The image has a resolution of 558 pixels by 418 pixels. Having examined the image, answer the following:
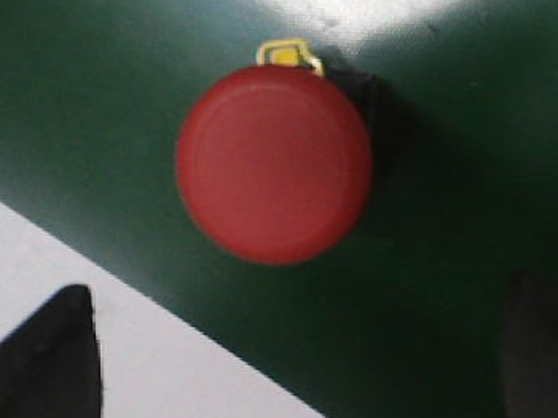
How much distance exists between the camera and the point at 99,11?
0.742 feet

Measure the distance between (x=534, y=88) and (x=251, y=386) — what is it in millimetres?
165

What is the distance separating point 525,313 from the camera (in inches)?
4.11

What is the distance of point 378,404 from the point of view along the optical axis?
23.0cm

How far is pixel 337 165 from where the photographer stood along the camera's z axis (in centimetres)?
13.9

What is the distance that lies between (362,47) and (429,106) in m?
0.025

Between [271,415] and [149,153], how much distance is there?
0.427 ft

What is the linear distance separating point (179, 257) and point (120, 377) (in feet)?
0.353

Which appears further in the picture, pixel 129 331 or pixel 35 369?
pixel 129 331

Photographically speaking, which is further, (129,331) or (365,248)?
(129,331)

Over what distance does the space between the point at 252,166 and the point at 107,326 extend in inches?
7.73

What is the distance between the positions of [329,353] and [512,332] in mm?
122

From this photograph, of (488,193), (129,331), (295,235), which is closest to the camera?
(295,235)

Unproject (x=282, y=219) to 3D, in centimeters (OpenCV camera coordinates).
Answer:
(0.1, 0.2, 14.1)

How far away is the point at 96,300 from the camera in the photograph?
1.045ft

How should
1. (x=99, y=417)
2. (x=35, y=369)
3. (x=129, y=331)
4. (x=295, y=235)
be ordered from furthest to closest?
(x=129, y=331) → (x=295, y=235) → (x=99, y=417) → (x=35, y=369)

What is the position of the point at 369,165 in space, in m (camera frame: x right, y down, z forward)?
(0.016, -0.008, 0.142)

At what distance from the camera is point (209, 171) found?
143 millimetres

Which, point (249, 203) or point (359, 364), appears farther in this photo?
point (359, 364)

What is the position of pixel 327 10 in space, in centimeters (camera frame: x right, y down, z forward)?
(1.3, -5.5, 21.3)

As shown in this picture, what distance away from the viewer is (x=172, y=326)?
0.314 metres

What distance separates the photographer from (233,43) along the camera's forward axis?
0.220 metres

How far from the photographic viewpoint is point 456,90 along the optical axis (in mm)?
210
